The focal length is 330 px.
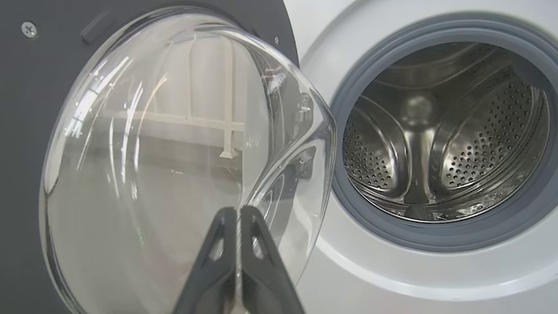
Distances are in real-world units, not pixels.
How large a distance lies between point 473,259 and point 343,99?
334 mm

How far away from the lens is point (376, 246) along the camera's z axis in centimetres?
59.2

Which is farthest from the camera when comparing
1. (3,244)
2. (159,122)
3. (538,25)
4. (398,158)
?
(398,158)

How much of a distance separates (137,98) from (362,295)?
1.781 feet

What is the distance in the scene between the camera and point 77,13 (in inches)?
7.37

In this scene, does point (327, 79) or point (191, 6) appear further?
point (327, 79)

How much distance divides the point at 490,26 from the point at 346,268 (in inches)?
16.45

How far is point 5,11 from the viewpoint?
0.15m

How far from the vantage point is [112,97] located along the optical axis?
207mm

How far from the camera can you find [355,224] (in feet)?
1.94

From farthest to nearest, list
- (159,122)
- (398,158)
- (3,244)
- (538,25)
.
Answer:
1. (398,158)
2. (538,25)
3. (159,122)
4. (3,244)

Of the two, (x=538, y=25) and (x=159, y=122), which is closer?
(x=159, y=122)

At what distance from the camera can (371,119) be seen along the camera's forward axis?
2.975ft

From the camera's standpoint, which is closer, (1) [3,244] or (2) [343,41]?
(1) [3,244]

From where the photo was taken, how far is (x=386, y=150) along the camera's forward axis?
918mm

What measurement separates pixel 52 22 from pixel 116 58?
0.139 feet

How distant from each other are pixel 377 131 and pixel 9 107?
0.85 metres

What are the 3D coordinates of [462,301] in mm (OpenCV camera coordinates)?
(303, 239, 557)

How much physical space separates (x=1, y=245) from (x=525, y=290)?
26.29 inches

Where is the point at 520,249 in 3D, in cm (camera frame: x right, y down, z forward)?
(37.3, 14.5, 53.6)

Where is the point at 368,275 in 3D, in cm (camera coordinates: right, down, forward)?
(16.0, 21.4, 59.7)

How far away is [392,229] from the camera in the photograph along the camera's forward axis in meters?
0.58

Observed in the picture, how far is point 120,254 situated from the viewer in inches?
8.33
